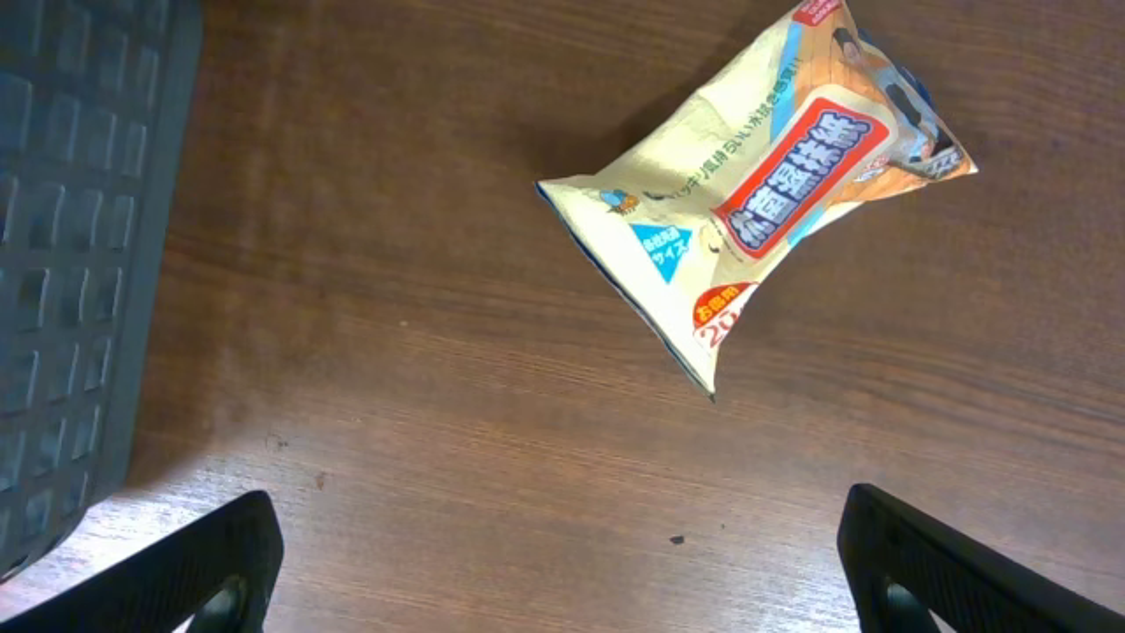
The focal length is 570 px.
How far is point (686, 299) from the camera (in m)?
0.265
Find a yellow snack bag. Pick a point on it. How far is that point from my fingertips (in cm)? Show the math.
Where the fingertips would meet: at (558, 520), depth ≈ 9.5 cm
Yellow snack bag: at (811, 134), depth ≈ 28.0 cm
Forward = object depth − fingertip depth = 28.0 − 9.5 = 18.5 cm
Right of the fingertips ≈ 12.3 cm
Down from the fingertips ≈ -12.5 cm
Straight-line distance = √(forward² + right² + down²) = √(18.5² + 12.3² + (-12.5)²) = 25.5 cm
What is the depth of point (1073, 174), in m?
0.322
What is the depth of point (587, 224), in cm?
27.0
